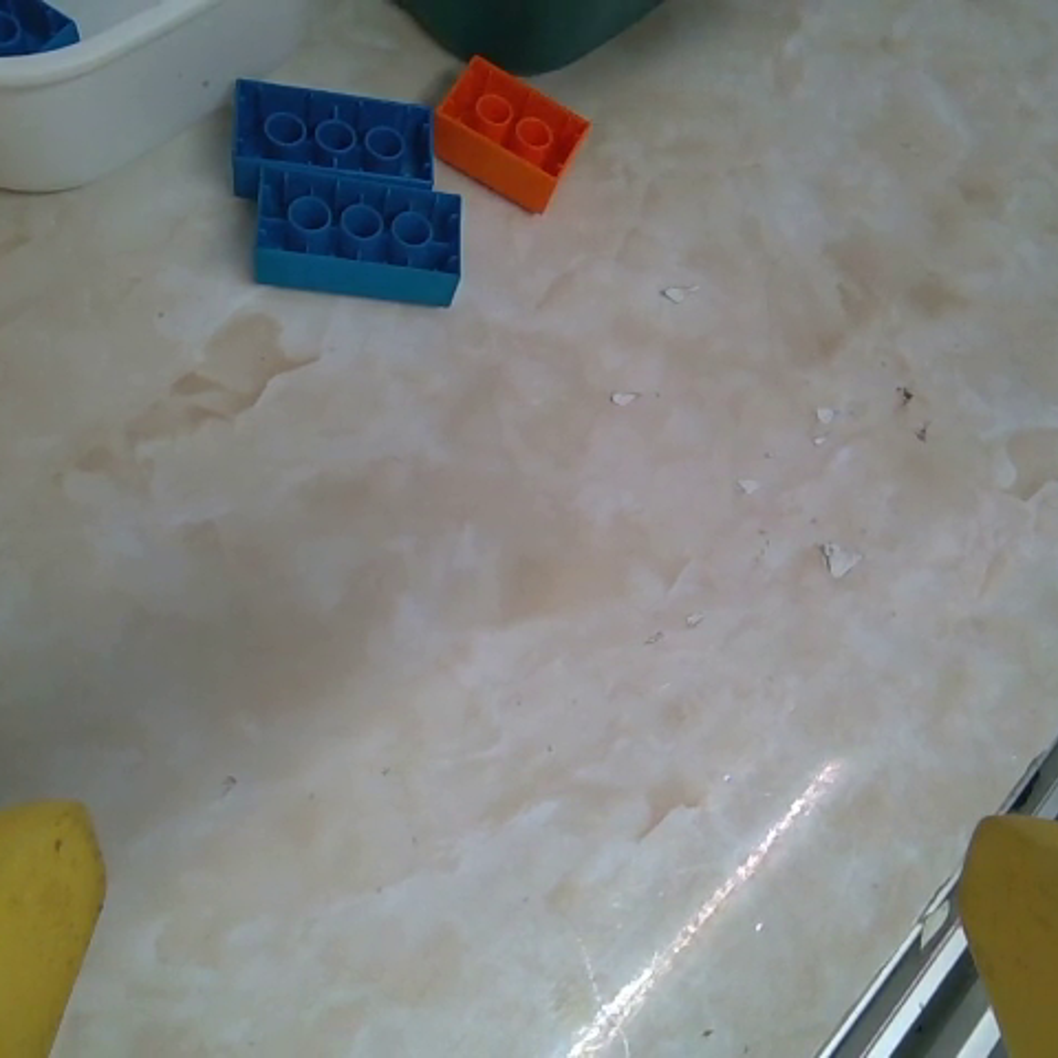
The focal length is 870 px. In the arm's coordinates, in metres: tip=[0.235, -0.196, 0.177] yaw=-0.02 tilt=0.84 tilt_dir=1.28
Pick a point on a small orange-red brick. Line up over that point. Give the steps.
Small orange-red brick: pixel (512, 133)
Where the gripper would land: (366, 847)
Error right in the picture ≈ 0.031 m
Error up in the picture ≈ 0.236 m
Picture right, in the arm's axes = (cos(yaw), sin(yaw)) = (cos(-0.02), sin(-0.02)) = (1.000, -0.020)
Picture up, in the arm's axes = (-sin(yaw), cos(yaw)) = (0.020, 1.000)
Move = error right · picture right + error up · picture up = 0.031 · (1.000, -0.020) + 0.236 · (0.020, 1.000) = (0.036, 0.235) m
New position = tip + move = (0.235, -0.196) + (0.036, 0.235) = (0.271, 0.039) m
Distance to move = √(0.036² + 0.235²) = 0.238 m
Lined up before the move (within 0.02 m)? 0.238 ≥ 0.02, so no
